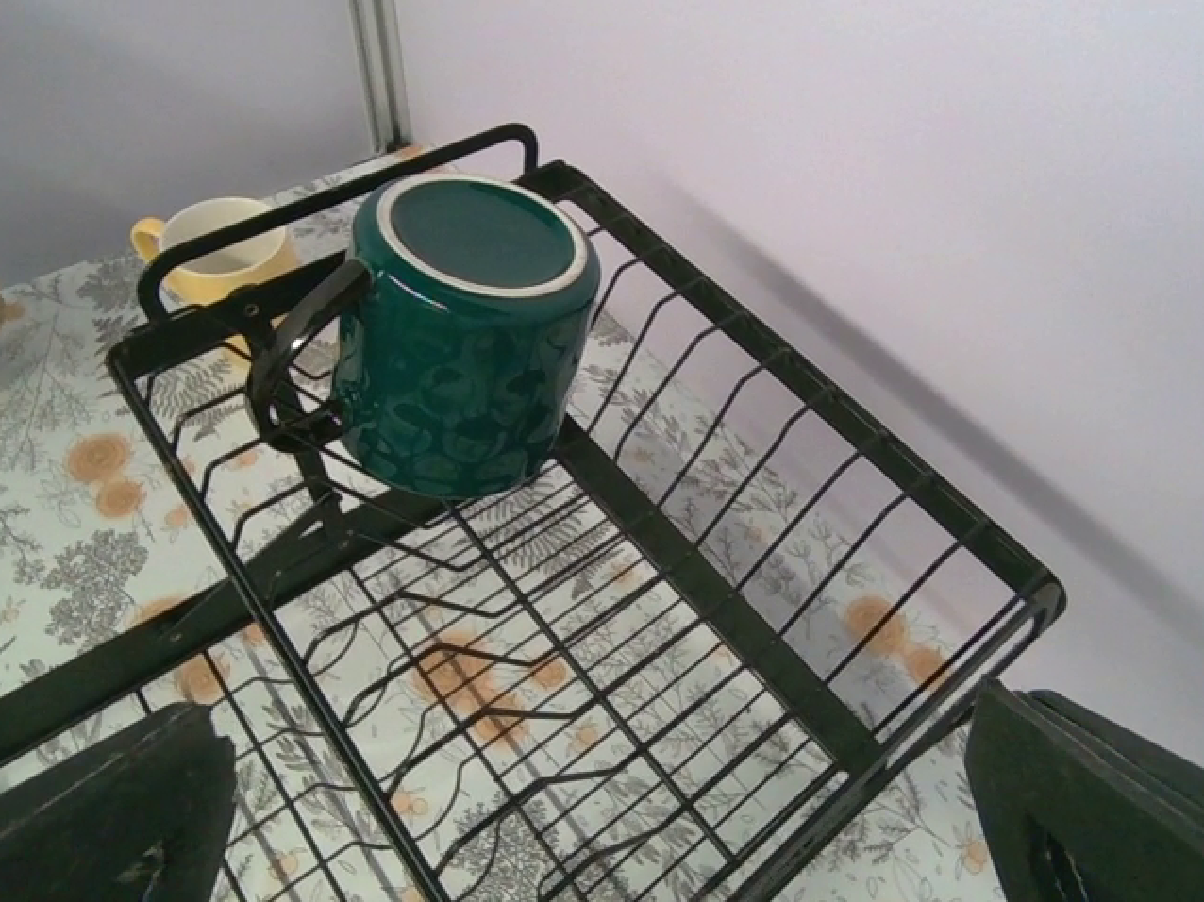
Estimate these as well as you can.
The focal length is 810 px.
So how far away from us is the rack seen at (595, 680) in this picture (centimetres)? 48.0 cm
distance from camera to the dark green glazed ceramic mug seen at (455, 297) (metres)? 0.242 m
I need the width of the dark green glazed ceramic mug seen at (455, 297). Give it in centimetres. 8.9 cm
